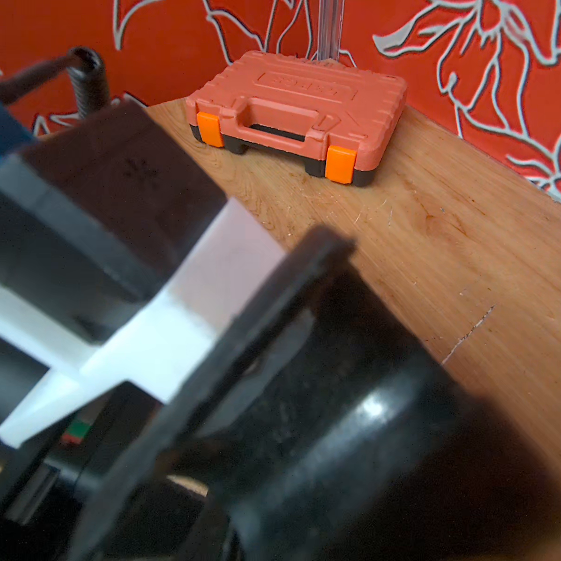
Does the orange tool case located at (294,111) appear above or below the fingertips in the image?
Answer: above
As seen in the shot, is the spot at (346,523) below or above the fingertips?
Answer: below
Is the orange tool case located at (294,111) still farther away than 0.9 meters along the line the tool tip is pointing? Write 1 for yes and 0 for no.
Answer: 0
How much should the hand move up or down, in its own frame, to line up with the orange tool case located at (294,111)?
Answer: up by 0.082 meters
